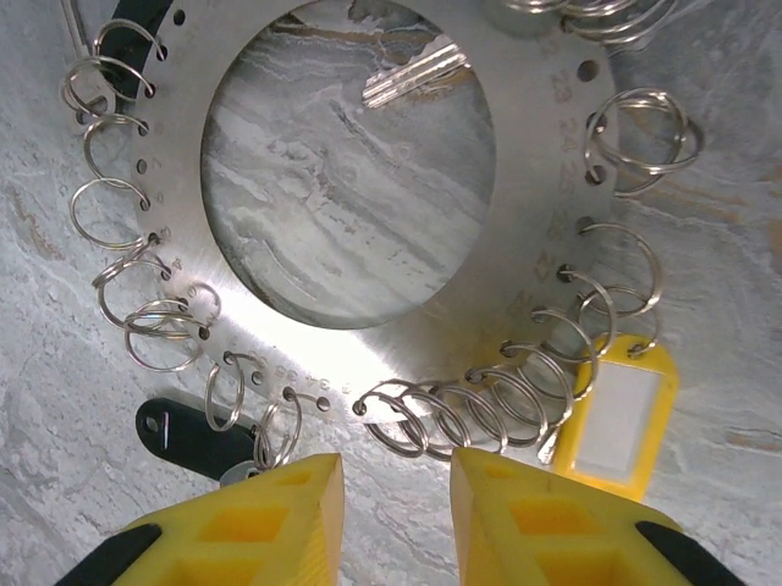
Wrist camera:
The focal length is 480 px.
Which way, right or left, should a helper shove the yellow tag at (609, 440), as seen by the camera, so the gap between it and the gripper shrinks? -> Left
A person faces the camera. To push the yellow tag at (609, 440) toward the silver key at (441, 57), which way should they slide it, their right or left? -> Right
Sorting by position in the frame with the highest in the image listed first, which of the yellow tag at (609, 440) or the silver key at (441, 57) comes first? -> The silver key
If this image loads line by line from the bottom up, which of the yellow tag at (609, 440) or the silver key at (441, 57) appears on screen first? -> The yellow tag
